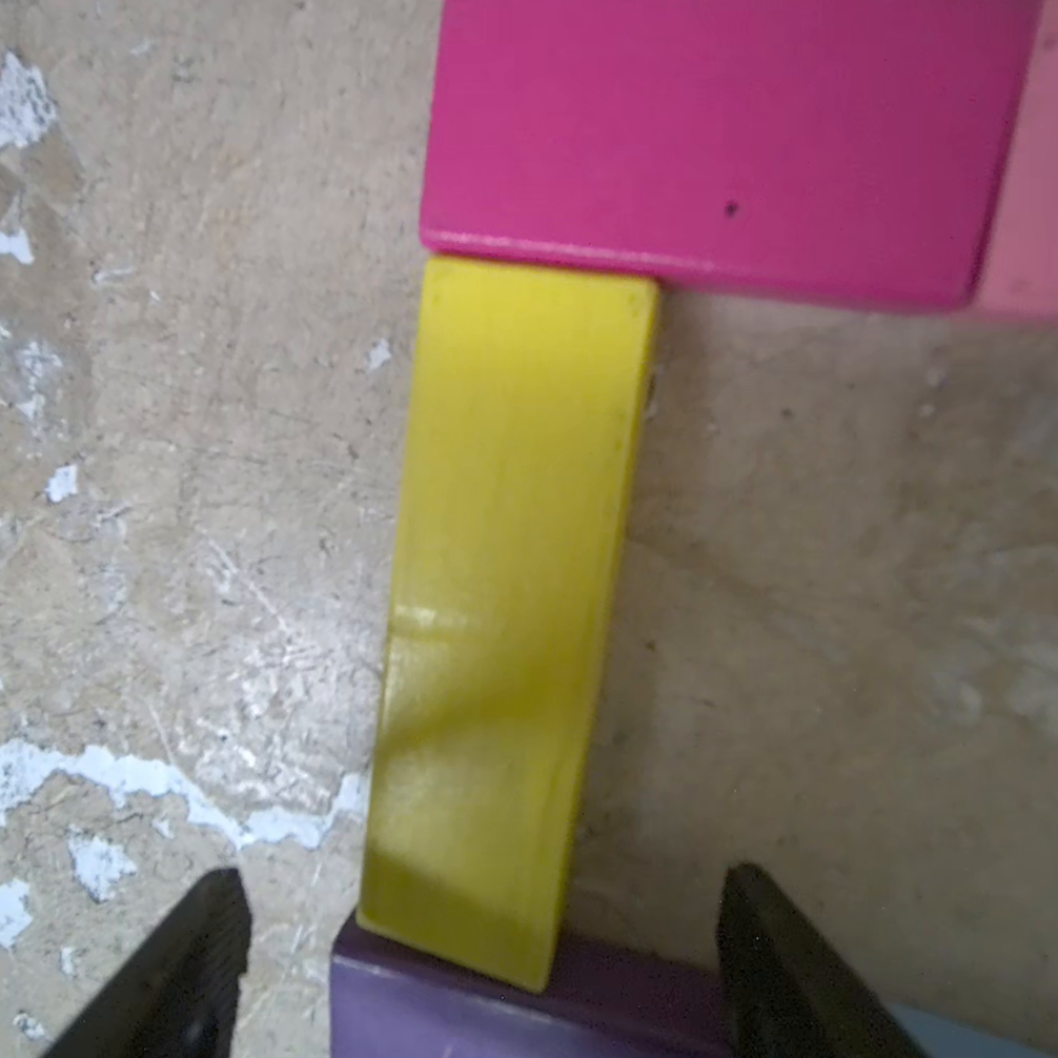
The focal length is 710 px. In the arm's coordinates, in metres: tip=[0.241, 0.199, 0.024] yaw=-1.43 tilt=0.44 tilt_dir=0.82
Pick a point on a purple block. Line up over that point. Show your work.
Purple block: at (522, 1043)
Spot straight below the gripper: (485, 896)
Offset right in the image ≈ 0.005 m
Offset up in the image ≈ -0.020 m
Image right, in the arm's axes = (cos(yaw), sin(yaw)) = (cos(-1.43), sin(-1.43)) = (0.140, -0.990)
Image up, in the arm's axes = (-sin(yaw), cos(yaw)) = (0.990, 0.140)
Move = offset right * image right + offset up * image up = 0.005 * (0.140, -0.990) + (-0.020) * (0.990, 0.140) = (-0.019, -0.008) m
Goal = tip + move = (0.241, 0.199) + (-0.019, -0.008) = (0.222, 0.191) m
Length of the move = sqrt((-0.019)^2 + (-0.008)^2) = 0.021 m
Already lined up (within 0.02 m)? 0.021 >= 0.02, so no
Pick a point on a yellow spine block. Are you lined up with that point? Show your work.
Yellow spine block: at (507, 617)
Spot straight below the gripper: (485, 896)
Offset right in the image ≈ 0.003 m
Offset up in the image ≈ 0.037 m
Image right, in the arm's axes = (cos(yaw), sin(yaw)) = (cos(-1.43), sin(-1.43)) = (0.140, -0.990)
Image up, in the arm's axes = (-sin(yaw), cos(yaw)) = (0.990, 0.140)
Move = offset right * image right + offset up * image up = 0.003 * (0.140, -0.990) + 0.037 * (0.990, 0.140) = (0.037, 0.002) m
Goal = tip + move = (0.241, 0.199) + (0.037, 0.002) = (0.278, 0.201) m
Length of the move = sqrt(0.037^2 + 0.002^2) = 0.037 m
Lined up (within 0.02 m)? 0.037 >= 0.02, so no
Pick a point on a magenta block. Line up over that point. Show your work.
Magenta block: at (714, 129)
Spot straight below the gripper: (485, 896)
Offset right in the image ≈ 0.026 m
Offset up in the image ≈ 0.089 m
Image right, in the arm's axes = (cos(yaw), sin(yaw)) = (cos(-1.43), sin(-1.43)) = (0.140, -0.990)
Image up, in the arm's axes = (-sin(yaw), cos(yaw)) = (0.990, 0.140)
Move = offset right * image right + offset up * image up = 0.026 * (0.140, -0.990) + 0.089 * (0.990, 0.140) = (0.092, -0.013) m
Goal = tip + move = (0.241, 0.199) + (0.092, -0.013) = (0.333, 0.186) m
Length of the move = sqrt(0.092^2 + (-0.013)^2) = 0.093 m
Already lined up (within 0.02 m)? 0.093 >= 0.02, so no
